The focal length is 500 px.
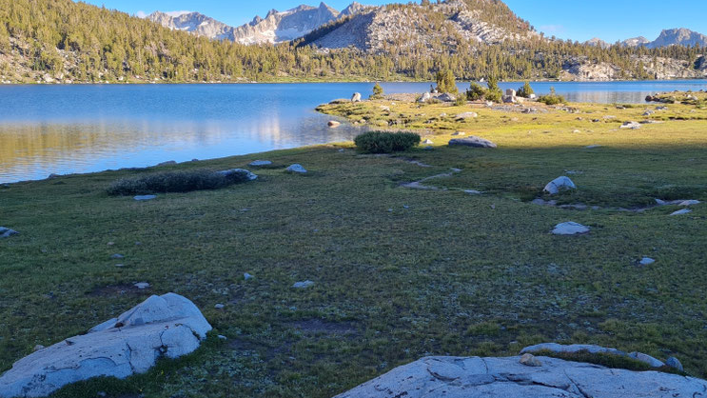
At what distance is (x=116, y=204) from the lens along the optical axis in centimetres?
2646

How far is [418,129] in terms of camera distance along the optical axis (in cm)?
6866

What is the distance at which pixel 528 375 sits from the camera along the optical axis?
6224 mm

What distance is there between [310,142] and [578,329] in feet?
177

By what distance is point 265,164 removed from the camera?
39.3 metres

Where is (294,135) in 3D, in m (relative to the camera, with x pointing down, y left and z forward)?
(-8.81, 8.08, 70.56)

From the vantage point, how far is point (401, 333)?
11097mm

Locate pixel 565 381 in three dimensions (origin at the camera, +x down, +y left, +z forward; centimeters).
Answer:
(223, -260, 593)

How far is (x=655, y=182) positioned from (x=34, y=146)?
6181 cm

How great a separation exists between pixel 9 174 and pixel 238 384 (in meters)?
41.2

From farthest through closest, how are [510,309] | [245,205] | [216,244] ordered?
[245,205]
[216,244]
[510,309]

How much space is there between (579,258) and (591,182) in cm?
1397

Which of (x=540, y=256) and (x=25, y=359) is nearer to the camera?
(x=25, y=359)

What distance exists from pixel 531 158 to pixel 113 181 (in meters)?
30.1

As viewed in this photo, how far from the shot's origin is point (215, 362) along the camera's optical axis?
1006 centimetres

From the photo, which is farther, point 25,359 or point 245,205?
point 245,205

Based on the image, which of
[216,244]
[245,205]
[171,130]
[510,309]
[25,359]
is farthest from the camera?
[171,130]

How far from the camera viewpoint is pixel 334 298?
44.0 feet

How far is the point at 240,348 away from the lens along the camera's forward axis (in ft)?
35.3

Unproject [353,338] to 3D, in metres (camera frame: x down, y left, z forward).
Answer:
(3.08, -0.02, 11.06)

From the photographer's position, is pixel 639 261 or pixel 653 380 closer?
pixel 653 380

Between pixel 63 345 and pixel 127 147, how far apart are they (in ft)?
179

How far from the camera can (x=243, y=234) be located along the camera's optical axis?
65.6 ft
